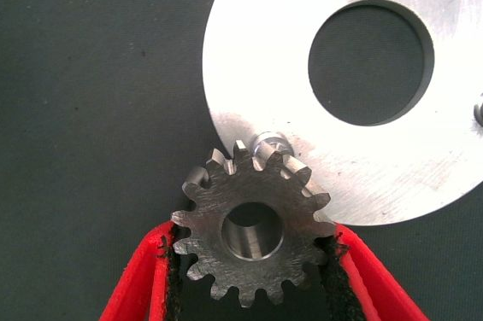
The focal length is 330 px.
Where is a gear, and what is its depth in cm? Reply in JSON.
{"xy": [259, 253], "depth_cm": 8.7}
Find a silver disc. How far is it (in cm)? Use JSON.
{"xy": [396, 170], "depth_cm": 13.8}
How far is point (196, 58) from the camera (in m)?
0.14
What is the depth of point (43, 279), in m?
0.16
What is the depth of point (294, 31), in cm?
13.2
